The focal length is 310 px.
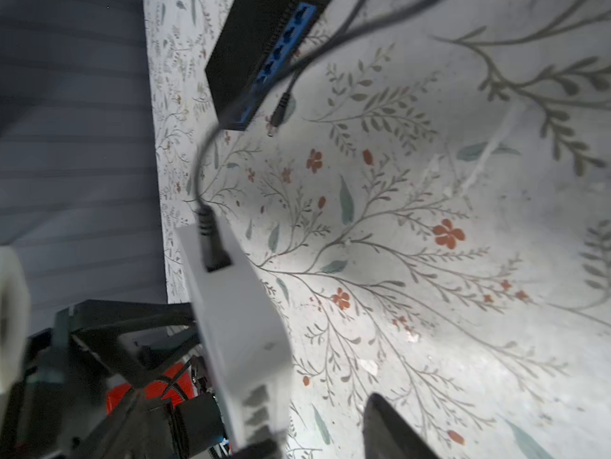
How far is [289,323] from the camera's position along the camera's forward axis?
0.942 feet

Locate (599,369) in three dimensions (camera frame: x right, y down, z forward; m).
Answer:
(0.106, 0.048, 0.135)

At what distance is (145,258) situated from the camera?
61.7cm

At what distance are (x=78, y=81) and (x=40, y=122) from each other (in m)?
0.095

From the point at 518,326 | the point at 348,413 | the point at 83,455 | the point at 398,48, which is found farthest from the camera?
the point at 348,413

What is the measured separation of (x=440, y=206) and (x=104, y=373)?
0.649 ft

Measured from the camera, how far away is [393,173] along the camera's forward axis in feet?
0.622

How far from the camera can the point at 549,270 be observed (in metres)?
0.142

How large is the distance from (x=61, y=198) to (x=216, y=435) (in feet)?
1.520

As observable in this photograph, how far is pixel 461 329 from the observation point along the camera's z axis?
0.561 ft

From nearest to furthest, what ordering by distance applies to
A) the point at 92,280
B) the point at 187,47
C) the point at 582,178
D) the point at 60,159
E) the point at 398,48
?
the point at 582,178, the point at 398,48, the point at 187,47, the point at 60,159, the point at 92,280

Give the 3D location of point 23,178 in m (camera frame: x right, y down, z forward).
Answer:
(-0.487, -0.083, 0.469)

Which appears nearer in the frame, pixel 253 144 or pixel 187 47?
pixel 253 144

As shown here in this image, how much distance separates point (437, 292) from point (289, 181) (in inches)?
5.39

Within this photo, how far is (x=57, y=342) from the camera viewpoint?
0.435 feet

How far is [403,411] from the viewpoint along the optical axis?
7.98 inches

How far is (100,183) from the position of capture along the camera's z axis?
547mm

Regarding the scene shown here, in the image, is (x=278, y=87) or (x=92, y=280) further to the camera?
(x=92, y=280)

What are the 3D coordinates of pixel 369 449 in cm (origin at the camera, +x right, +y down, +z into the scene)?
(1.7, 5.8, 9.2)

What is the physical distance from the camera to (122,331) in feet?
0.483

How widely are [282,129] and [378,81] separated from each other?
9.5 centimetres

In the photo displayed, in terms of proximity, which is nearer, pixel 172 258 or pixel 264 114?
pixel 264 114

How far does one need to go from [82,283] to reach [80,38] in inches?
16.55
